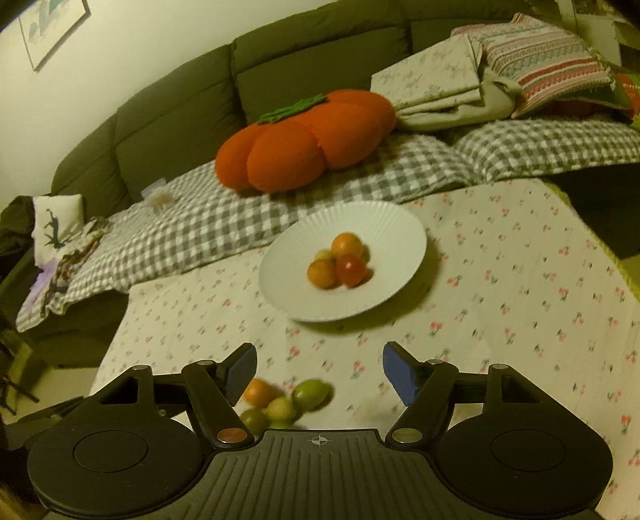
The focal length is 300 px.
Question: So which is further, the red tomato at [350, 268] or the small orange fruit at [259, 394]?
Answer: The red tomato

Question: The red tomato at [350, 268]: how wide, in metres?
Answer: 0.04 metres

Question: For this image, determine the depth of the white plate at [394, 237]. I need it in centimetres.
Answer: 36 centimetres

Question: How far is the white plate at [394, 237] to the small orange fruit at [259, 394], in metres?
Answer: 0.24 metres

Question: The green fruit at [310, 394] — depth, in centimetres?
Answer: 25 centimetres

